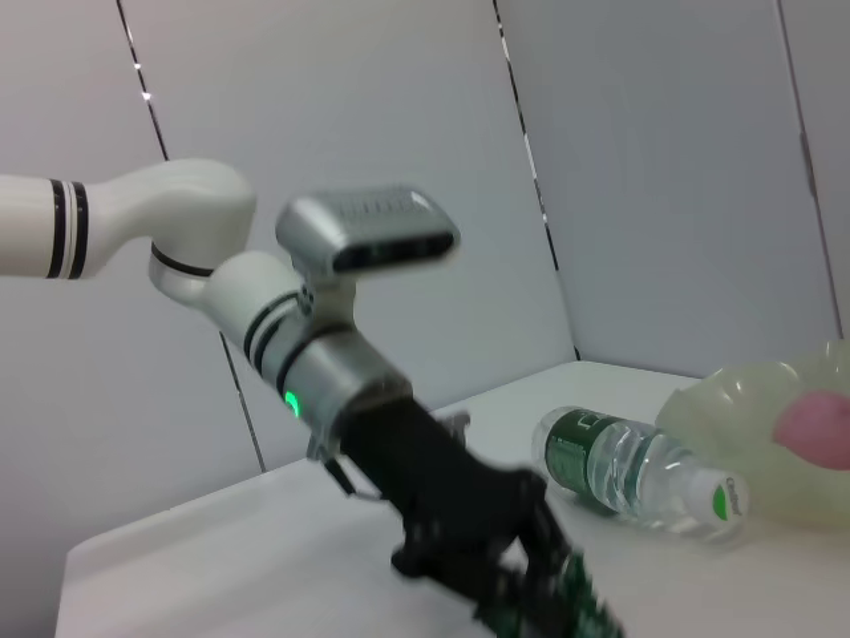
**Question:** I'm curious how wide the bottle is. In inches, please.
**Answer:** 2.5 inches

